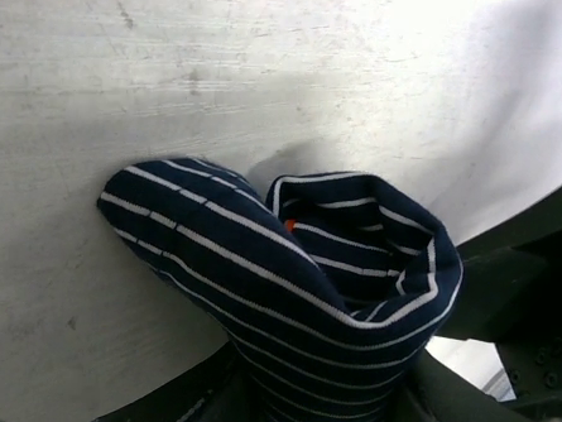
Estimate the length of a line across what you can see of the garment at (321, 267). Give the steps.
True span ≈ 5.2 cm
Opposite edges: (226, 331), (418, 204)
Apparent span = sqrt((418 - 226)^2 + (331 - 204)^2) = 230 px
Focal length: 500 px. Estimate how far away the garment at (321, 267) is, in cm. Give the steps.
Distance = focal length * true span / apparent span = 500 * 5.2 / 230 = 11.3 cm
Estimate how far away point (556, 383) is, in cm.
18.7
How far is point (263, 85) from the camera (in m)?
0.109
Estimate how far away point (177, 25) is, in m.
0.088
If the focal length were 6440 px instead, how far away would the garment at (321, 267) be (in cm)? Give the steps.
Distance = focal length * true span / apparent span = 6440 * 5.2 / 230 = 145.6 cm
